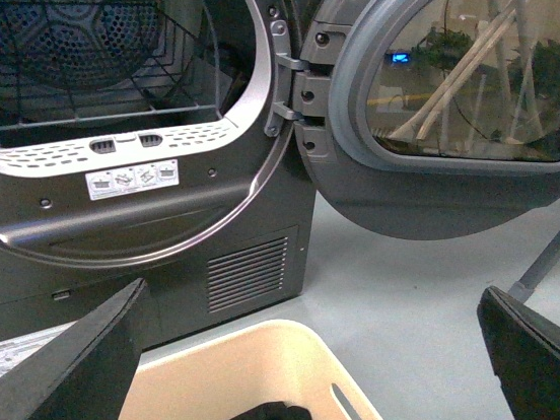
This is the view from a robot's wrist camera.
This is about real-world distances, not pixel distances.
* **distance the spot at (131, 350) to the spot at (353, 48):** 18.6 inches
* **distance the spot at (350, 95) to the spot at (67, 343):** 19.1 inches
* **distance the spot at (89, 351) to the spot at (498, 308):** 3.4 inches
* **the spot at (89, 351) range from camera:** 2.8 inches
